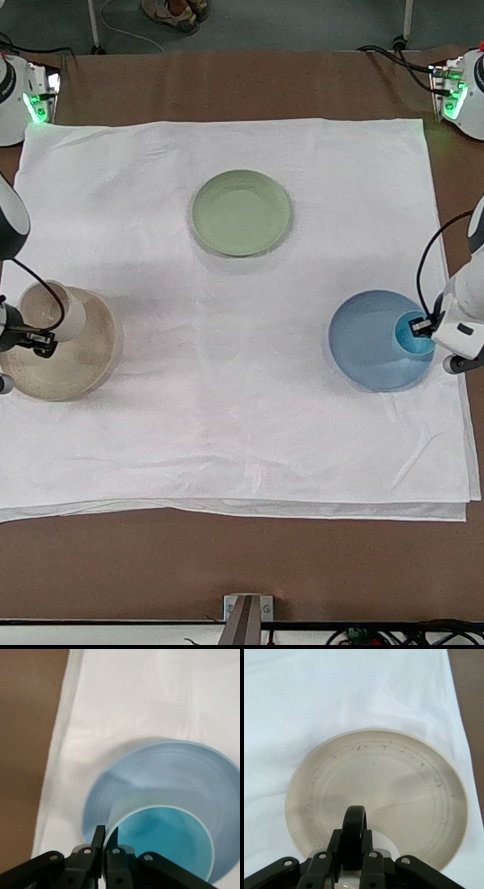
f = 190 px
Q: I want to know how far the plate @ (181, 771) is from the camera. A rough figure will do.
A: Around 9 inches
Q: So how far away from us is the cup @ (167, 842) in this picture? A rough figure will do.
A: Around 8 inches
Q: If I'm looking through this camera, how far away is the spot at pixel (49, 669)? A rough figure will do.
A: Around 8 inches
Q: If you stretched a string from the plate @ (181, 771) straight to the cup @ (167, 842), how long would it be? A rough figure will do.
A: Around 3 inches
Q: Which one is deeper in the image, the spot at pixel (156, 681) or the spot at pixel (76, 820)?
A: The spot at pixel (76, 820)
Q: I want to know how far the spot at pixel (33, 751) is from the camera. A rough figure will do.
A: Around 9 inches
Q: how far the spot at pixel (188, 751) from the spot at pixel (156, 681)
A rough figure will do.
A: Around 3 inches
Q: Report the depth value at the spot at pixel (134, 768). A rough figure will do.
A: Around 9 inches
